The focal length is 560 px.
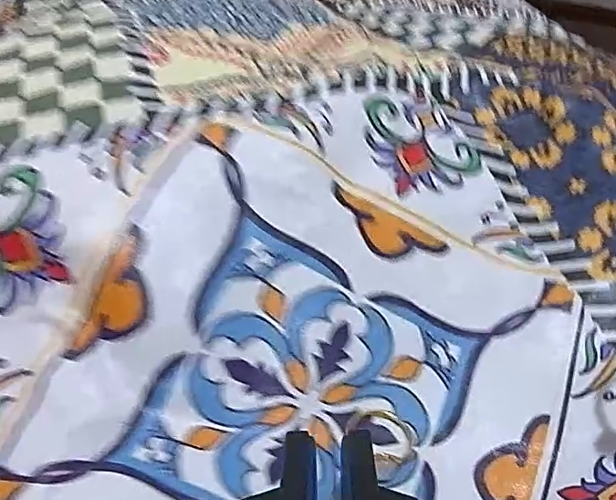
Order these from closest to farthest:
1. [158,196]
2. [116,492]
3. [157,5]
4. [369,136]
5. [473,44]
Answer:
[116,492]
[158,196]
[369,136]
[157,5]
[473,44]

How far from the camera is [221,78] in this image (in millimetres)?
207

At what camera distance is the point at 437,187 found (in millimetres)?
195

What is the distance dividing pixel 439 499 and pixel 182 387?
77mm

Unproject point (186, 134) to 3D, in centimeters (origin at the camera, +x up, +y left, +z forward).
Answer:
(3.8, 4.0, 18.0)

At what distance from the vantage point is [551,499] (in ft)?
0.441

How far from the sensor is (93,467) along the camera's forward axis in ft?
0.431

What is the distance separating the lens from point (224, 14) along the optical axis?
0.271m

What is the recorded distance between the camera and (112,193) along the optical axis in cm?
16.2

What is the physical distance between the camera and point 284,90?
206 millimetres

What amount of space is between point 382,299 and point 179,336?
0.206 ft

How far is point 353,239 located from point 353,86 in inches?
2.59

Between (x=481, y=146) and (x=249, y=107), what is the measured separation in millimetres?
90

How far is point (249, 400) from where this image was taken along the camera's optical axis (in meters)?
0.152

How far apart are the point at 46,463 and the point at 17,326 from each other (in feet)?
0.141

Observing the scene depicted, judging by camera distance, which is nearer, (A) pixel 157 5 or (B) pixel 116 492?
(B) pixel 116 492

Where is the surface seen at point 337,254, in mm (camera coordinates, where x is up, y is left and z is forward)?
(-1, -9, 174)

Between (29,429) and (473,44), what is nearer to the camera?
(29,429)

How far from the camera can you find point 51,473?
0.420 feet

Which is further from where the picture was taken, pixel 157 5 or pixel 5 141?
pixel 157 5

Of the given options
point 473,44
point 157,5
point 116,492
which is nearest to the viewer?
point 116,492

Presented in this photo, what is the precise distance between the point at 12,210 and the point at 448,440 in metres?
0.147

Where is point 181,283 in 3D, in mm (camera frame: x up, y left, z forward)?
(-9, 36, 158)
